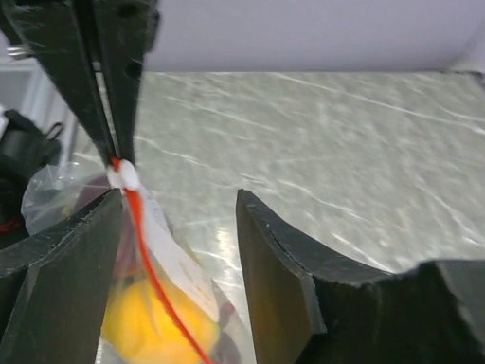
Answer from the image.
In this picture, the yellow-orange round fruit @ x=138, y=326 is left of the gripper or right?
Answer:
left
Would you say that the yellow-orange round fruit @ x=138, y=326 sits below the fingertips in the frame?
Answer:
yes
